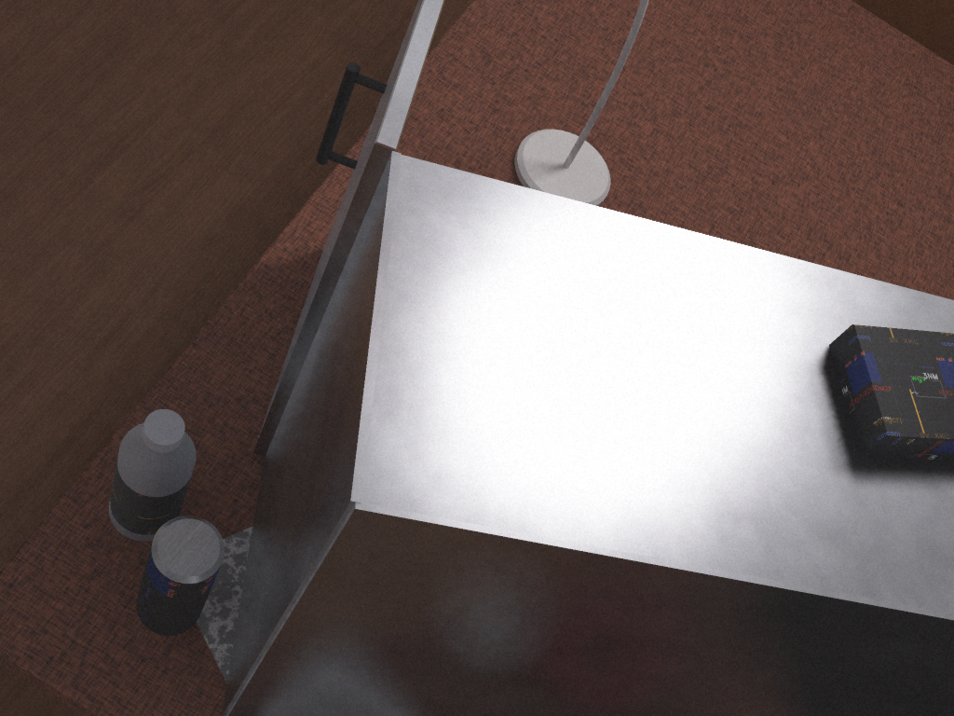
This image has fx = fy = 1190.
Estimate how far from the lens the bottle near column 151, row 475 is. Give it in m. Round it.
0.9 meters
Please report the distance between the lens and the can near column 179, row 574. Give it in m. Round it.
0.9 meters
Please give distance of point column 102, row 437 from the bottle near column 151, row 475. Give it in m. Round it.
1.0 meters
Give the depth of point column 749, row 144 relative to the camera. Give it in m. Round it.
1.5 meters
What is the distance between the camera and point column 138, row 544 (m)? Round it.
1.0 meters
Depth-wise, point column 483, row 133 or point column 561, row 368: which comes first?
point column 561, row 368
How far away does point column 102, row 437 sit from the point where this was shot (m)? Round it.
1.9 meters
